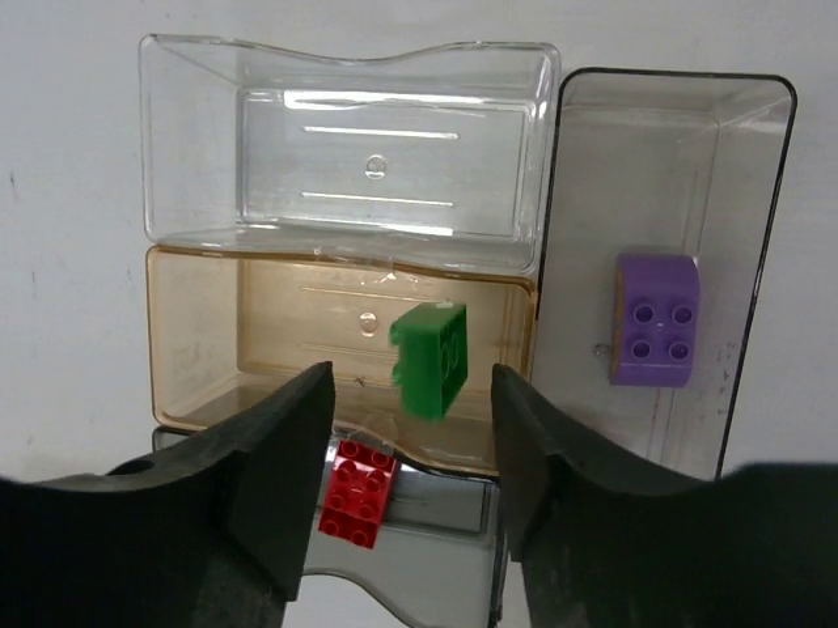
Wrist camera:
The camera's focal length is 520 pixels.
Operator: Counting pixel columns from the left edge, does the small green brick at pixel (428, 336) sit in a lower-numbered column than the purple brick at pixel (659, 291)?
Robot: yes
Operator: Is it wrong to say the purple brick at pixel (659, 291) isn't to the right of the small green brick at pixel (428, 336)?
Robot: yes
